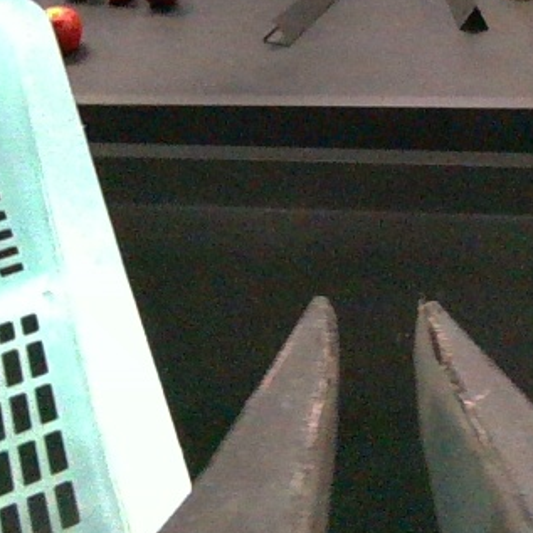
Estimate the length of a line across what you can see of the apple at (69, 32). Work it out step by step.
Physical size: about 7.4 cm
Opposite edges: (60, 7), (76, 50)
Size in the image = sqrt((76 - 60)^2 + (50 - 7)^2) = 46 px
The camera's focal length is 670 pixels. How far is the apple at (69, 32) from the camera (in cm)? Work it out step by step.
Depth = focal length * physical size / size in the image = 670 * 7.4 / 46 = 107.8 cm
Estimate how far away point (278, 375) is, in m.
0.08
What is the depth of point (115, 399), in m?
0.17
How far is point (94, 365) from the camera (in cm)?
18.2
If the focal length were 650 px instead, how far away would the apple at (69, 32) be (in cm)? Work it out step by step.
Depth = focal length * physical size / size in the image = 650 * 7.4 / 46 = 104.6 cm
